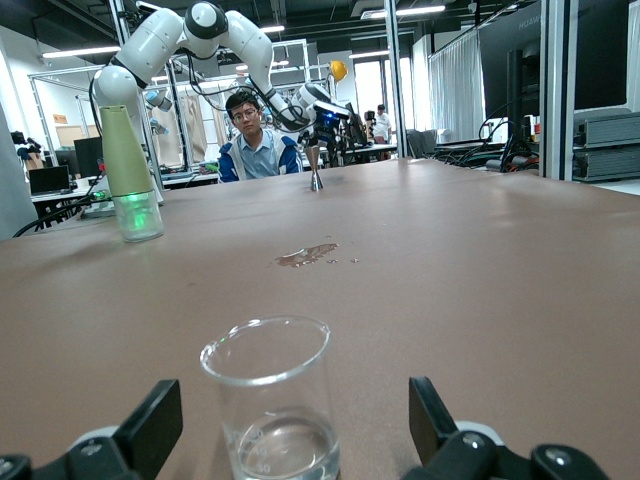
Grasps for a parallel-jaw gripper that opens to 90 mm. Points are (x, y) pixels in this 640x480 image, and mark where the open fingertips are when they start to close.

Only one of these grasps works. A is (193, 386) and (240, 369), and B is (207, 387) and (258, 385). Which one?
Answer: A

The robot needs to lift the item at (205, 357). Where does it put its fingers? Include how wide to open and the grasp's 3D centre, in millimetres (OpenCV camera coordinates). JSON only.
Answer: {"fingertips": [[216, 403], [247, 371]], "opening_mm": 31, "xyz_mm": [-52, 84, 223]}

